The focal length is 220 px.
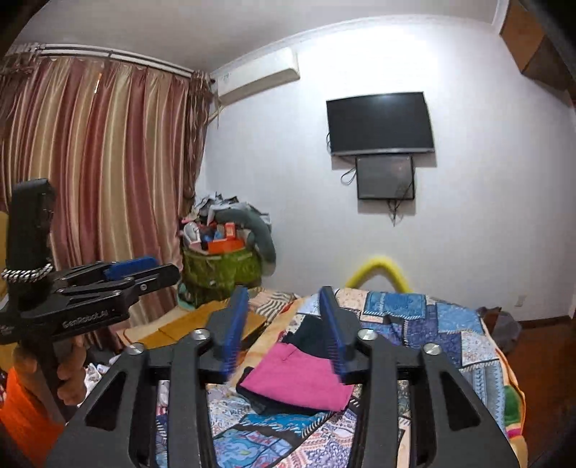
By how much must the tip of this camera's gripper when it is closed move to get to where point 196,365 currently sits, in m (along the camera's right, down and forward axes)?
(-0.031, 0.008, -0.065)

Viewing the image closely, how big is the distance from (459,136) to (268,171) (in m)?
1.549

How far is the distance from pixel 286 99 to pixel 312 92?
244mm

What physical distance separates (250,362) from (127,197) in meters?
1.535

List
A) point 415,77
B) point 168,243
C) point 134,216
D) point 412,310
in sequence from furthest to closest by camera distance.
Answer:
point 168,243 → point 134,216 → point 415,77 → point 412,310

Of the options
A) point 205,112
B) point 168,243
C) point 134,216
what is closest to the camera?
point 134,216

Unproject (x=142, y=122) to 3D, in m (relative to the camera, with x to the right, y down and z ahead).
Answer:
(-1.191, -0.991, 1.445)

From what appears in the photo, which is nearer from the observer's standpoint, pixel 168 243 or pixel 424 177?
pixel 424 177

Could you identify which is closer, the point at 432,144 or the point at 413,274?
the point at 432,144

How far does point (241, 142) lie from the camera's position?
76.10 inches

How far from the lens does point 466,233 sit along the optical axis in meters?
1.117

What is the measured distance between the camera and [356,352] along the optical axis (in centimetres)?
7.4

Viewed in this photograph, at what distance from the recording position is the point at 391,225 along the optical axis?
1.398 meters

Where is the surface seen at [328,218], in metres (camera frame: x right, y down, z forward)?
(0.352, -0.151, 1.633)

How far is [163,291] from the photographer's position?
1584mm

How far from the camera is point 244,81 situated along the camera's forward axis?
5.374 ft

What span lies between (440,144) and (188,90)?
92.87 inches

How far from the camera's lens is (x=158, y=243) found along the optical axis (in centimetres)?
164.5

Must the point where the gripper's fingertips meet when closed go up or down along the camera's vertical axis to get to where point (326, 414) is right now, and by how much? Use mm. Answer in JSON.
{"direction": "down", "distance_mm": 316}

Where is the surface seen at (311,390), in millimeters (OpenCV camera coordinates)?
(65, 324, 392)

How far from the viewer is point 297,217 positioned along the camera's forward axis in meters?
1.768

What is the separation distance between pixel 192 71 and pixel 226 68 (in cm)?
38.5

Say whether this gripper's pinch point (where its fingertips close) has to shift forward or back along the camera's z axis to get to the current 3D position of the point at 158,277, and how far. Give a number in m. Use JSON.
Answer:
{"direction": "forward", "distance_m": 0.028}

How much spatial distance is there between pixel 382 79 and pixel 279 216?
4.583 ft

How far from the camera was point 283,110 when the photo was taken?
1661 mm

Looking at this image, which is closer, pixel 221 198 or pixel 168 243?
pixel 168 243

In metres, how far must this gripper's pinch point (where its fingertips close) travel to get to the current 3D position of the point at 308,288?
1.738
